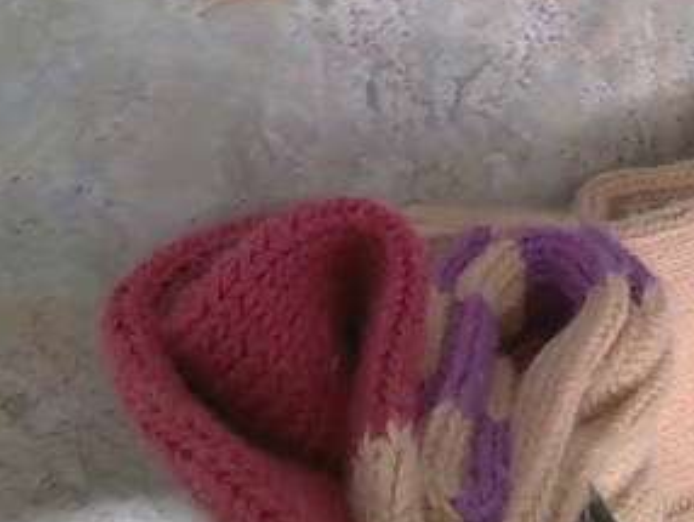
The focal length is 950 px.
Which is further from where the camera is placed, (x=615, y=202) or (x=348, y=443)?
(x=615, y=202)

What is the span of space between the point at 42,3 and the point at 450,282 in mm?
44

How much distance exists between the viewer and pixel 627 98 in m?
0.110

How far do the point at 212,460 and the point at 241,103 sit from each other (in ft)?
0.104

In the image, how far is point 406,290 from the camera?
8.3cm

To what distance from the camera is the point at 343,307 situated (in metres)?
0.085

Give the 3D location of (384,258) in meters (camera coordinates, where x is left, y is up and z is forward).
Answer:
(-0.003, 0.000, 0.083)

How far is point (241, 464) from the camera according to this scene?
7.6 centimetres

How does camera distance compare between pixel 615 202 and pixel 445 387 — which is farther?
pixel 615 202

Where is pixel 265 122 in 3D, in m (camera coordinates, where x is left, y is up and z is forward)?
(0.008, 0.013, 0.089)

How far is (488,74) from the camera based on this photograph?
0.099 m

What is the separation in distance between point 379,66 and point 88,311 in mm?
36

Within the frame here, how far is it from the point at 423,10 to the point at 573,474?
0.046m

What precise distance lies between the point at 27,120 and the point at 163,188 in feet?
0.044

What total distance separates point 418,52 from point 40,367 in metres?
0.046

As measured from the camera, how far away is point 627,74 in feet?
0.355

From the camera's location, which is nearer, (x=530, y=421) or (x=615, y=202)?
(x=530, y=421)

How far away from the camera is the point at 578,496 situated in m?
0.080

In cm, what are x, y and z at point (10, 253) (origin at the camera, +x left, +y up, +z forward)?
(2.8, 0.1, 8.3)

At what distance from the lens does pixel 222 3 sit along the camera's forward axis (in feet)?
0.270

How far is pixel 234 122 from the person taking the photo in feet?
0.288
